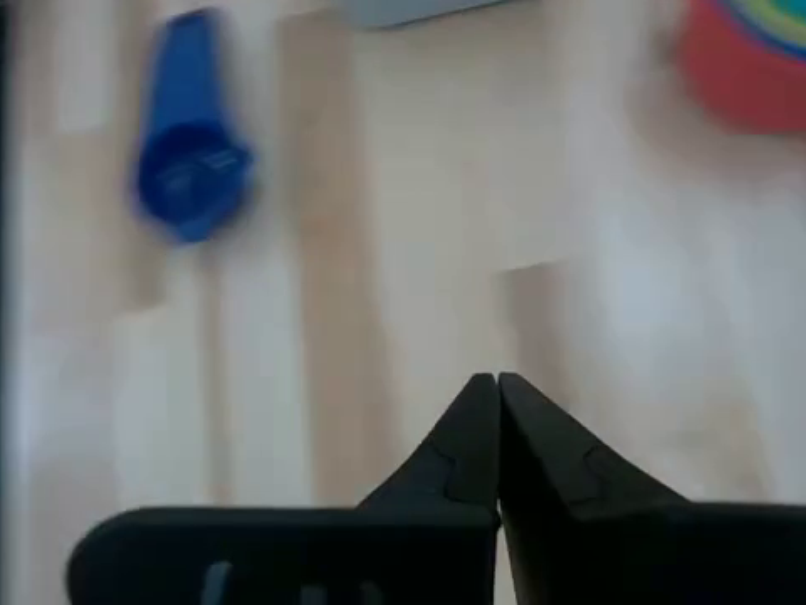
Operator: If a robot asked for the item further left, in the camera's view, chose wrongly, which did it take, the blue cup at (193, 167) or the red cup at (776, 93)?
Robot: the red cup
Operator: Would at least one of these be false in the camera view: 'the red cup at (776, 93) is left of the gripper', 'the gripper is right of the red cup at (776, 93)'?
Robot: yes
Operator: If I rotate the picture 270 degrees clockwise, is the gripper below or above the blue cup at (193, 167)?
Robot: above
